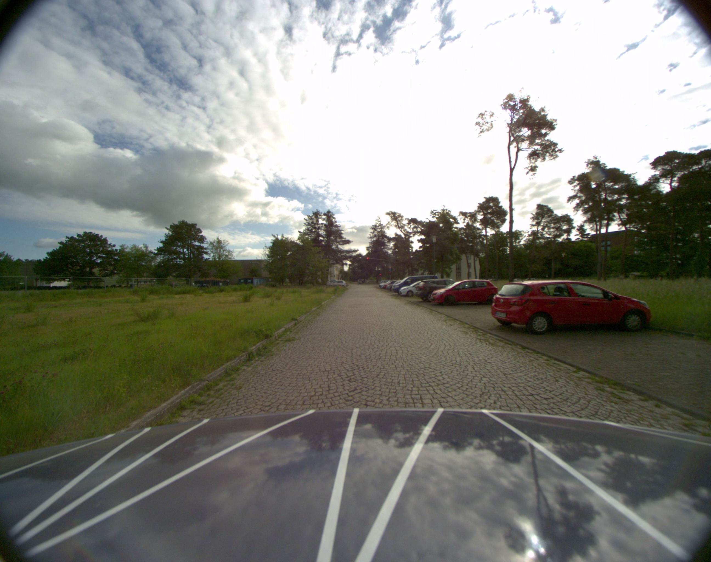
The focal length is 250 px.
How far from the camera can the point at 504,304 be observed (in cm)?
738

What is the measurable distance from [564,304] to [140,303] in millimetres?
22597

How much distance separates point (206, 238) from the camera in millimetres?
78606

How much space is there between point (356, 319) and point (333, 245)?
67874mm

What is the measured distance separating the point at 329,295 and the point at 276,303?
731cm

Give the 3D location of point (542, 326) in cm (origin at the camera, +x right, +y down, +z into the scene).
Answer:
(501, 115, 673)

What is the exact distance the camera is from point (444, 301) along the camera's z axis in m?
14.7

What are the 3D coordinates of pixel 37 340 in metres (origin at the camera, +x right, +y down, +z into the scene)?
(-8.81, 1.57, 6.88)

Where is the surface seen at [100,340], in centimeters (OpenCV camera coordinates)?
(-708, 156, 689)

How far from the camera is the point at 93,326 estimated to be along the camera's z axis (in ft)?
30.7

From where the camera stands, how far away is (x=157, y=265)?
66017 mm

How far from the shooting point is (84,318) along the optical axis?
10.6 meters

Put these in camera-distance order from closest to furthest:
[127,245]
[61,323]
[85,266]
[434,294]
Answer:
[61,323] → [434,294] → [85,266] → [127,245]

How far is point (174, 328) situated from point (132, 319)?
3016mm

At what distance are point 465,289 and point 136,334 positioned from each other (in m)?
15.8

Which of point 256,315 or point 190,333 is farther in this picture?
point 256,315

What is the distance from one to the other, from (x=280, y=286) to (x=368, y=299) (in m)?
22.9

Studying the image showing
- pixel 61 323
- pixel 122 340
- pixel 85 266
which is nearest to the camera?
pixel 122 340

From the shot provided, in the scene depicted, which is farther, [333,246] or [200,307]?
[333,246]

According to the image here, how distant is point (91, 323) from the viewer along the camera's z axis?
31.9 feet

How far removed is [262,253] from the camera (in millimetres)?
47145

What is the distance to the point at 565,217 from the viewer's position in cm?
6391

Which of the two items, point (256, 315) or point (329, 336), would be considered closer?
point (329, 336)
